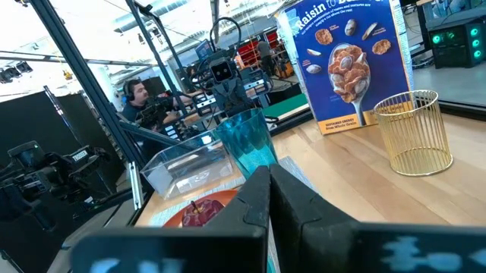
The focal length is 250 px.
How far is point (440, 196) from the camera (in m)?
0.30
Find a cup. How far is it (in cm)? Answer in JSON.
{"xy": [241, 133], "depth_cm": 41.6}
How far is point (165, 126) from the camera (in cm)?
219.4
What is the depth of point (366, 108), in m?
0.54
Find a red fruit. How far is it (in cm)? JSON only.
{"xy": [200, 212], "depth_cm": 33.9}
